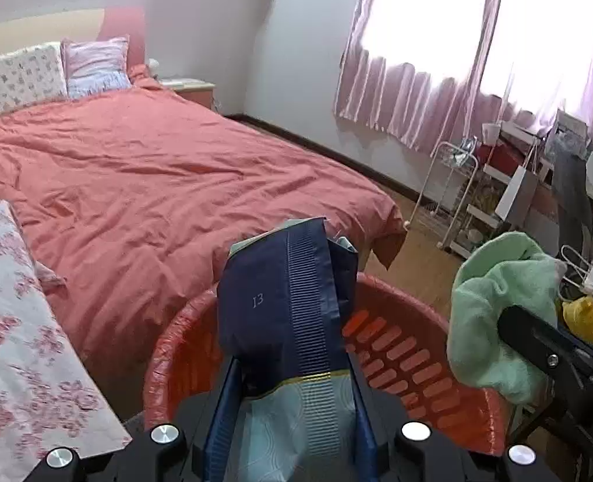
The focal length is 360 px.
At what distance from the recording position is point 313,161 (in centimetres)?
125.4

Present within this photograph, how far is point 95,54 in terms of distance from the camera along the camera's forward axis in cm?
173.5

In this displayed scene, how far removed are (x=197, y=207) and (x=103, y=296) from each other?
352mm

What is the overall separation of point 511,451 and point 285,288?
81mm

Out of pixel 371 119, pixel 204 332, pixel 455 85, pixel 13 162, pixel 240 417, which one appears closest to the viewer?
pixel 240 417

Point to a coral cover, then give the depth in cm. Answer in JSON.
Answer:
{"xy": [154, 187], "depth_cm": 93.7}

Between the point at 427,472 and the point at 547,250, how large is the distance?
186.2cm

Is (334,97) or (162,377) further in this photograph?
(334,97)

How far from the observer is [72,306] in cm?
52.5

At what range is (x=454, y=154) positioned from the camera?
1.792 meters

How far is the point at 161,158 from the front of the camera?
1124 mm

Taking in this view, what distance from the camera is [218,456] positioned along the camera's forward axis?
0.237 feet

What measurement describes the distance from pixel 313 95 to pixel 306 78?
0.161 metres

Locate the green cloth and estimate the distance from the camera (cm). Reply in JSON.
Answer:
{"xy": [492, 313], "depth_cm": 14.5}

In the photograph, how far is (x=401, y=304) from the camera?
33.5 cm

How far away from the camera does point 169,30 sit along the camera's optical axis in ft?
7.245

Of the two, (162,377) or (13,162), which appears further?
(13,162)

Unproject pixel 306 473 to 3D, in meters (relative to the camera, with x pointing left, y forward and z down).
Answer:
(-0.003, 0.080, 0.061)

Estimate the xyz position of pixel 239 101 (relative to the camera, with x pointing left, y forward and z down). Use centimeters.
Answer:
(51.8, 310.3, -129.2)

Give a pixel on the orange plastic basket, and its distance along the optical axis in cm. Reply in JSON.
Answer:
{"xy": [416, 356], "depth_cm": 33.5}
